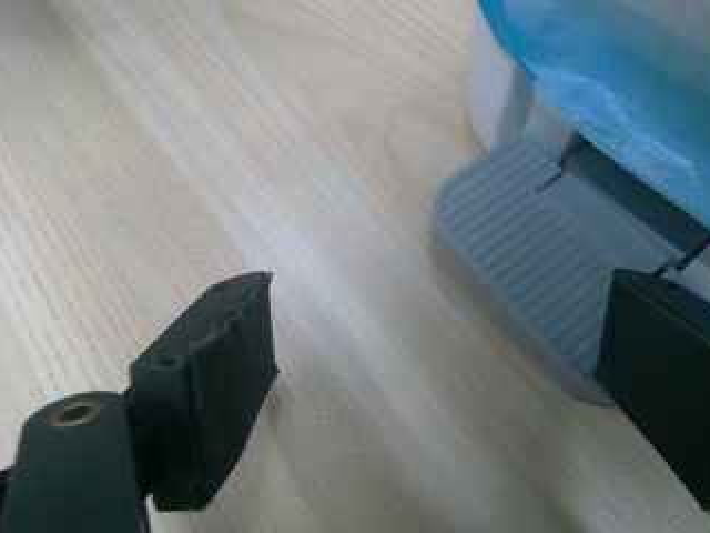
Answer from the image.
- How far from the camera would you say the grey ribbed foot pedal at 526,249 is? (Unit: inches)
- Maybe 4.5 in.
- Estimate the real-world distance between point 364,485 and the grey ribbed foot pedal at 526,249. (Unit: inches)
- It comes to 2.5 in.
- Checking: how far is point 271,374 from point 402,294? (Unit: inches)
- My estimate is 1.5 in.
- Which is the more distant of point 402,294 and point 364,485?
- Point 402,294 is more distant.
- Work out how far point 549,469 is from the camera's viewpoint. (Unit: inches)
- I'd say 4.0 in.
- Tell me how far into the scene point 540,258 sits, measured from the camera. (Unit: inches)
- Around 4.4 in.
